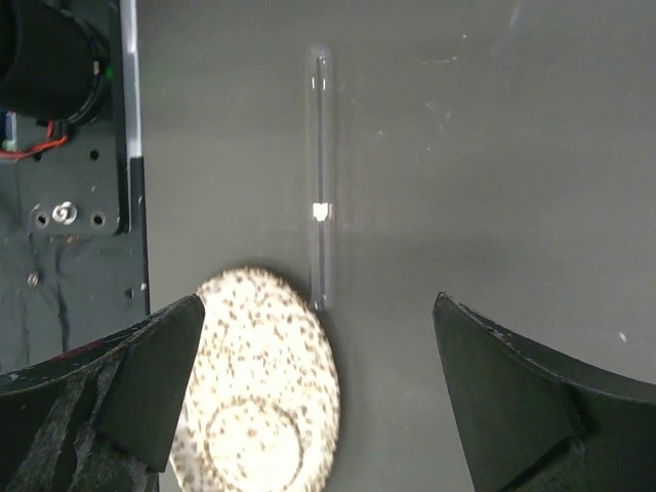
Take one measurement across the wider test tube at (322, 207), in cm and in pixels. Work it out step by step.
Real size ≈ 15.3 cm
Opposite edges: (319, 45), (324, 308)
Size in the image = √((324 − 319)² + (308 − 45)²) = 263 px
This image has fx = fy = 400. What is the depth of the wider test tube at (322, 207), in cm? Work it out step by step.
Distance from the camera = focal length × real size / size in the image = 400 × 15.3 / 263 = 23.3 cm
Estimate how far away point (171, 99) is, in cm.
24.4
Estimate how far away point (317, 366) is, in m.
0.241
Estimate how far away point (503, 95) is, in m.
0.216
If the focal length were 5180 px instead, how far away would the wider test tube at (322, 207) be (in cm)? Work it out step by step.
Distance from the camera = focal length × real size / size in the image = 5180 × 15.3 / 263 = 301.3 cm
